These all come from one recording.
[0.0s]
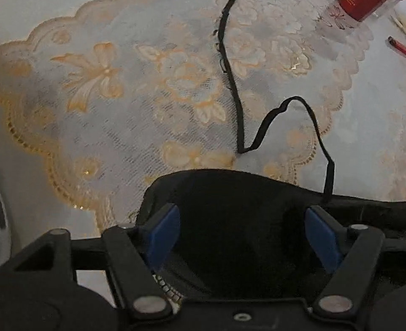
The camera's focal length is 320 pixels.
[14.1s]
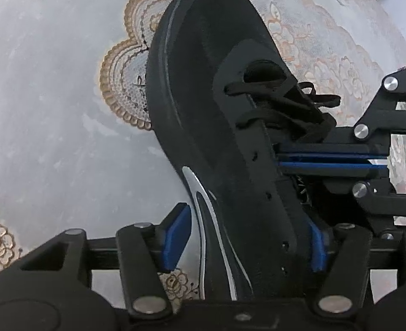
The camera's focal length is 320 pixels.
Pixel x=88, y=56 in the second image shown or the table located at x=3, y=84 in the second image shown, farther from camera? Pixel x=88, y=56 in the second image shown
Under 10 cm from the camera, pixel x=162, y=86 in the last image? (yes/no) No
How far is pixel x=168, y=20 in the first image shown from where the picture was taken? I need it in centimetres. 33 cm
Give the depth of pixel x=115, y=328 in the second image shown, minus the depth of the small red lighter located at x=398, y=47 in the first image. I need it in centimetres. -54 cm
